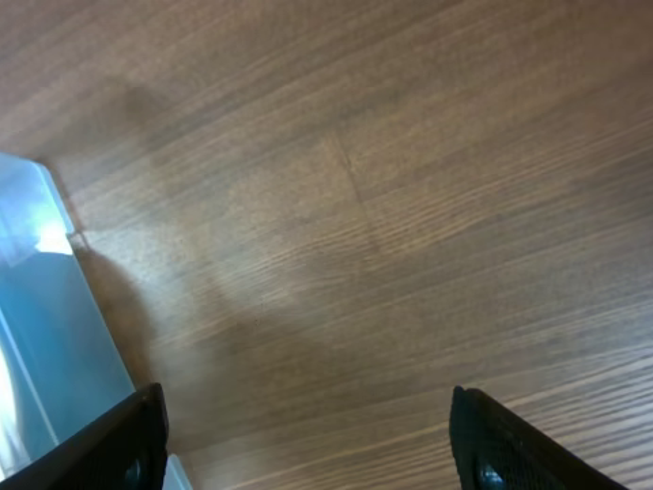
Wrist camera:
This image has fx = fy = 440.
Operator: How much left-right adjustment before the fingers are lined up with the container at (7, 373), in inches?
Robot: 7.3 in left.
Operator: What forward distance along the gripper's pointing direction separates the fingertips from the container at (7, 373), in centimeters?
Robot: Approx. 12.9 cm.
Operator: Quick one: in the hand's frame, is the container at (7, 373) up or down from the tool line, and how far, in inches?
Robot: 4.2 in down.
